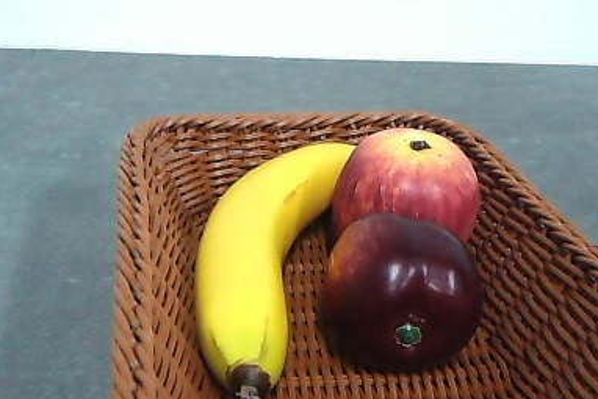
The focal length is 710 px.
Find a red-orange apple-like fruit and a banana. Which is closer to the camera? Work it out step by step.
Red-orange apple-like fruit: at (410, 179), depth ≈ 32.1 cm
Banana: at (249, 265), depth ≈ 28.9 cm
Comparison: 28.9 < 32.1
Closer: banana
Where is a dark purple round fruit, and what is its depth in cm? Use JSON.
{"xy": [403, 288], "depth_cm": 27.4}
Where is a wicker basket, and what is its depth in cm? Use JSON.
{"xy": [559, 359], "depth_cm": 28.1}
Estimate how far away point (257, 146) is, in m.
0.398
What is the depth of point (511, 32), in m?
0.724
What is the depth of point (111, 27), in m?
0.686
